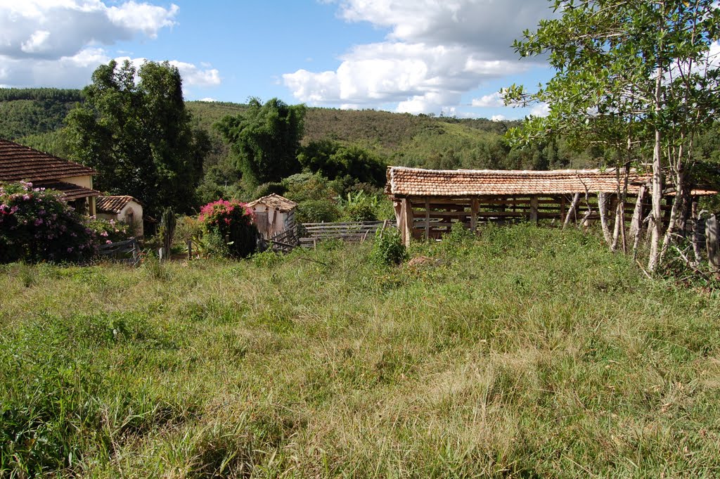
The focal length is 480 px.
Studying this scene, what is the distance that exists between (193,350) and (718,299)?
681 cm

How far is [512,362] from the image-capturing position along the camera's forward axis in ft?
16.2

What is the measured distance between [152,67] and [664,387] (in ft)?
91.9

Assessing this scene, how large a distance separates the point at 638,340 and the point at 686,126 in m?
4.32

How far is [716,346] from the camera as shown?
17.6 feet

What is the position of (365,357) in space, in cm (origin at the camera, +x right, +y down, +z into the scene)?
(7, 129, 530)

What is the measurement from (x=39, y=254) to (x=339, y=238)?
9041 millimetres

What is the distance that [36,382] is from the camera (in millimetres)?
3938

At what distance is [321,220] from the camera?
87.5 ft

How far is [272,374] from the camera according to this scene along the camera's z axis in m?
4.94

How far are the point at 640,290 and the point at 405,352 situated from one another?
416 cm

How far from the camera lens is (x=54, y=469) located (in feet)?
11.1

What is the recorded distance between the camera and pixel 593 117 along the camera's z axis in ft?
26.5

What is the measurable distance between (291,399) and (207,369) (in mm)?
1147

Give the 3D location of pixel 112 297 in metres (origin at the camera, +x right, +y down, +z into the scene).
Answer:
(-4.17, 0.97, 8.16)

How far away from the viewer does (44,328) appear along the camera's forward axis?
568 cm

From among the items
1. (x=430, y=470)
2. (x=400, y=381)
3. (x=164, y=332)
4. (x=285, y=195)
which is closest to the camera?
(x=430, y=470)

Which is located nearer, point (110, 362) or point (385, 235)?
point (110, 362)

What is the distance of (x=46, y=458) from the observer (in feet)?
11.1

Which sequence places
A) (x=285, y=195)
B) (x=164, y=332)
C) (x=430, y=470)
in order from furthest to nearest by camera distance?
(x=285, y=195), (x=164, y=332), (x=430, y=470)

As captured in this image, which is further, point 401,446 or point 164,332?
point 164,332

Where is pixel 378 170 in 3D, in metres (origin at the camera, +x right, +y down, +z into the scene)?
(1.72, -6.36, 44.66)

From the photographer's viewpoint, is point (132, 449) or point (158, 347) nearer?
point (132, 449)
